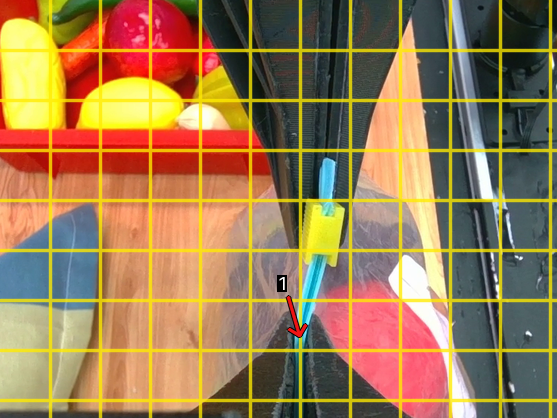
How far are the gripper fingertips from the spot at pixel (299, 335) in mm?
22 mm
